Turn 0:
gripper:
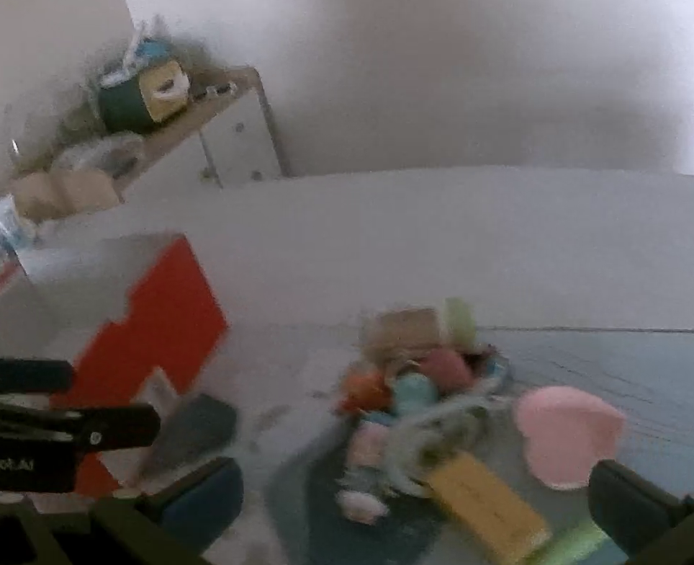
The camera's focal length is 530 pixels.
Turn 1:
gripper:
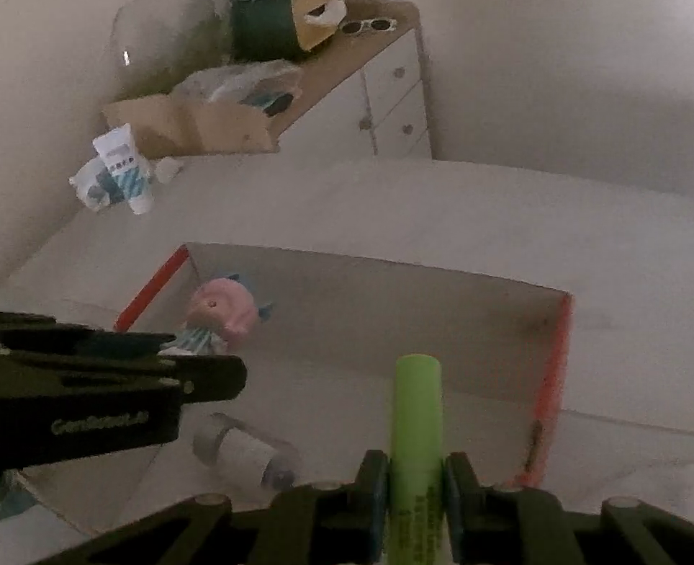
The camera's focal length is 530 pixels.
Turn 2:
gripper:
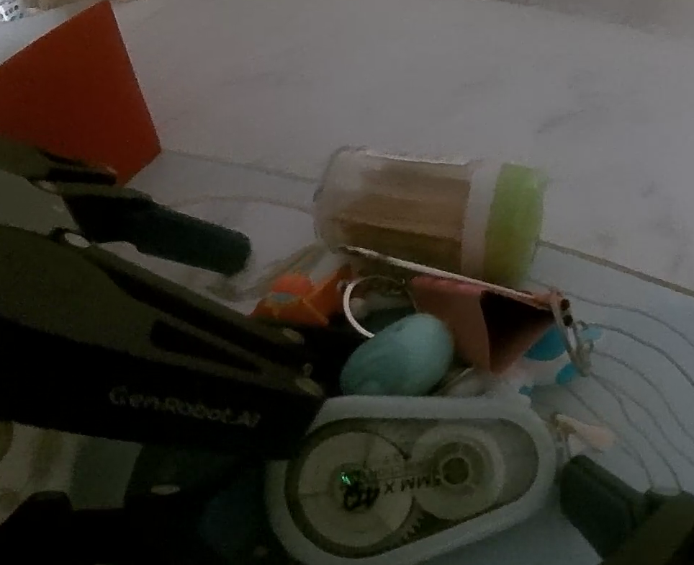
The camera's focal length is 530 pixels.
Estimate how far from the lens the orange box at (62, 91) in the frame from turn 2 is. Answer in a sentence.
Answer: Looking through the camera, the orange box at (62, 91) in the frame from turn 2 is about 244 mm away.
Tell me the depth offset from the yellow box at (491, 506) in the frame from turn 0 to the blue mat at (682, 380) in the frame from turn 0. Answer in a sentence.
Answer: Seen from the camera, the blue mat at (682, 380) in the frame from turn 0 lies further off than the yellow box at (491, 506) in the frame from turn 0 by about 61 mm.
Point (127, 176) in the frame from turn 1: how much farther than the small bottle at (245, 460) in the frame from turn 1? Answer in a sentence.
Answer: Depth-wise, point (127, 176) in the frame from turn 1 exceeds the small bottle at (245, 460) in the frame from turn 1 by 333 mm.
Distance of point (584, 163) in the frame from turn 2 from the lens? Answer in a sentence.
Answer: The camera's distance to point (584, 163) in the frame from turn 2 comes out to 250 mm.
